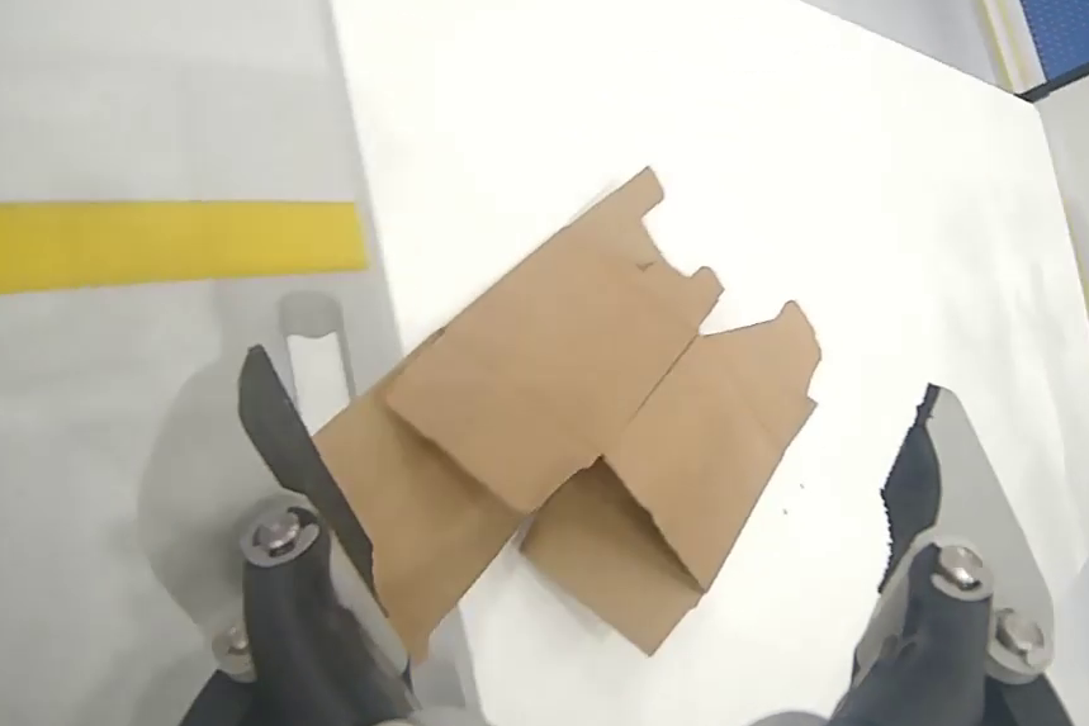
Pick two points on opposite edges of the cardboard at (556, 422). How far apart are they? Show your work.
True size ≈ 15.2 cm
Edges: (464, 311), (700, 596)
Size in pixels = sqrt((700 - 464)^2 + (596 - 311)^2) = 370 px
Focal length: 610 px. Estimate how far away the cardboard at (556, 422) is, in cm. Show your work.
Distance = focal length * true size / size in pixels = 610 * 15.2 / 370 = 25.1 cm
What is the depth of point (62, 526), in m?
0.59
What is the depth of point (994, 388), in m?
0.59
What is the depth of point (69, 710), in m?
0.56
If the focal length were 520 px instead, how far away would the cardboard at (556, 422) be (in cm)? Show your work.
Distance = focal length * true size / size in pixels = 520 * 15.2 / 370 = 21.4 cm
